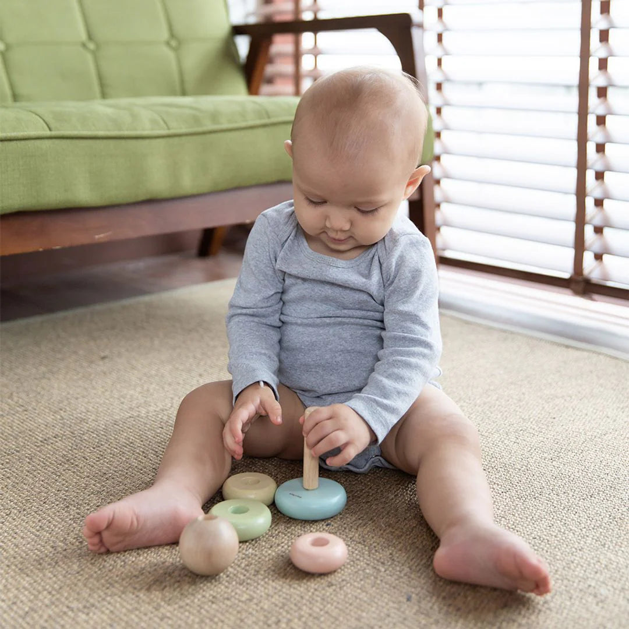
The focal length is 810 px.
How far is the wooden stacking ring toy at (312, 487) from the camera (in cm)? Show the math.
Edges: (303, 449), (346, 500)
Real span: about 7.3 cm
Span in pixels = sqrt((346 - 303)^2 + (500 - 449)^2) = 67 px
Depth = focal length * real span / span in pixels = 810 * 7.3 / 67 = 88.3 cm
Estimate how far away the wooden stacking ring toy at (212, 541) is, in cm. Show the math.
Edges: (208, 514), (208, 576)
Real span: about 5.7 cm
Span in pixels = 576 - 514 = 62 px
Depth = focal length * real span / span in pixels = 810 * 5.7 / 62 = 74.5 cm
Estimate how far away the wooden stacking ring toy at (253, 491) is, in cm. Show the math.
Edges: (223, 484), (276, 491)
Real span: about 6.0 cm
Span in pixels = sqrt((276 - 223)^2 + (491 - 484)^2) = 53 px
Depth = focal length * real span / span in pixels = 810 * 6.0 / 53 = 91.7 cm
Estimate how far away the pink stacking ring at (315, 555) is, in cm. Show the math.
Edges: (289, 554), (348, 554)
Real span: about 5.6 cm
Span in pixels = 348 - 289 = 59 px
Depth = focal length * real span / span in pixels = 810 * 5.6 / 59 = 76.9 cm
